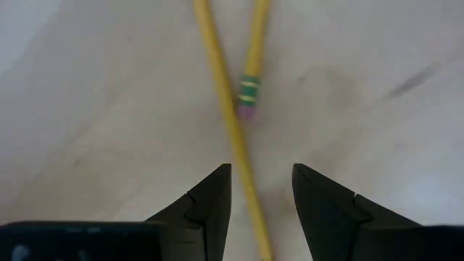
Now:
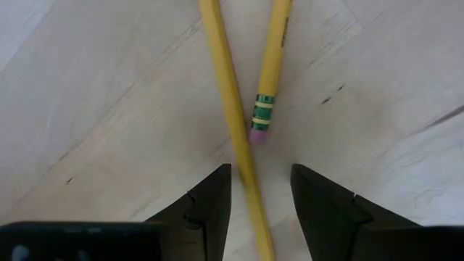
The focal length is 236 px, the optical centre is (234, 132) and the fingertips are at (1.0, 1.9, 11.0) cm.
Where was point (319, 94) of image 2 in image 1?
[294, 75]
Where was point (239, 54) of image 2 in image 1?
[228, 41]
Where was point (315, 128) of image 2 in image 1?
[294, 104]
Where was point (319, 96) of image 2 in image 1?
[295, 76]
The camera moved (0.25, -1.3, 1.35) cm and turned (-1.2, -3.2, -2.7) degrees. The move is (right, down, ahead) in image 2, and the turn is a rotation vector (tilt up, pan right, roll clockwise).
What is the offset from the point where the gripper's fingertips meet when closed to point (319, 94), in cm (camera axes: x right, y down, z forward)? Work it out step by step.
Same point in image 1: (294, 75)
Lens distortion: small
With the camera's turn undone = (294, 75) rotated by (1.2, 3.2, 2.7) degrees = (311, 72)
Disparity in y = 72 − 94 = -22 px
Pixels from centre = 72 − 132 = -60 px
Depth = (focal length × move down − pixels from centre × move ahead) / disparity = (236 × (-1.3) − (-60) × 1.35) / (-22) = (-306.8 − (-81)) / (-22) = -225.8 / (-22) = 10.3 cm
Right of the camera = (x − centre x) × depth / focal length = (319 − 234) × 10.3 / 236 = 3.7 cm
Down from the camera = (y − centre y) × depth / focal length = (94 − 132) × 10.3 / 236 = -1.7 cm
From the fingertips = (right, down, depth) − fingertips = (3.7, -1.7, 10.3) − (1.0, 1.9, 11.0) = (2.7, -3.6, -0.7) cm
Between the fingers? no
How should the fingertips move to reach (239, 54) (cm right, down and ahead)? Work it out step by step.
Same point in image 1: (228, 41)
Lens distortion: small
With the camera's turn undone = (228, 41) rotated by (1.2, 3.2, 2.7) degrees = (246, 35)
Disparity in y = 35 − 54 = -19 px
Pixels from centre = 35 − 132 = -97 px
Depth = (focal length × move down − pixels from centre × move ahead) / disparity = (236 × (-1.3) − (-97) × 1.35) / (-19) = (-306.8 − (-130.95)) / (-19) = -175.85 / (-19) = 9.3 cm
Right of the camera = (x − centre x) × depth / focal length = (239 − 234) × 9.3 / 236 = 0.2 cm
Down from the camera = (y − centre y) × depth / focal length = (54 − 132) × 9.3 / 236 = -3.1 cm
From the fingertips = (right, down, depth) − fingertips = (0.2, -3.1, 9.3) − (1.0, 1.9, 11.0) = (-0.8, -5.0, -1.7) cm
Between the fingers? no
